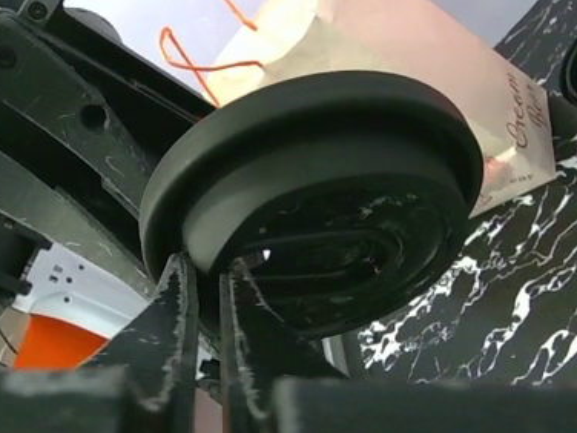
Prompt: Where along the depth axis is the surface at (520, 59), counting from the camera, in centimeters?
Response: Approx. 67.5 cm.

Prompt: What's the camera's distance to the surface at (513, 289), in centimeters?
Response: Approx. 53.2 cm.

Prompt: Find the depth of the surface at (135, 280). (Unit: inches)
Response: Approx. 7.2 in.

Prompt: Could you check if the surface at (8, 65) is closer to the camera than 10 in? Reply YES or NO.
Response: YES.

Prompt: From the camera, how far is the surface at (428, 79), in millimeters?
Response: Approx. 492 mm.

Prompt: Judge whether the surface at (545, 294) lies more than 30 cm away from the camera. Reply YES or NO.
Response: YES.

